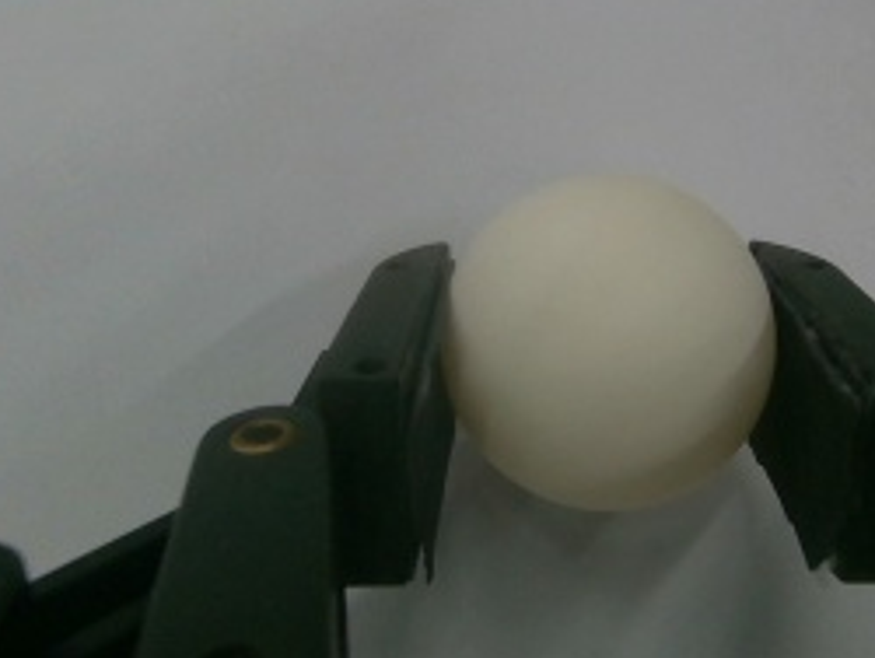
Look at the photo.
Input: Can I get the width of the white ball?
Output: 1.4 inches.
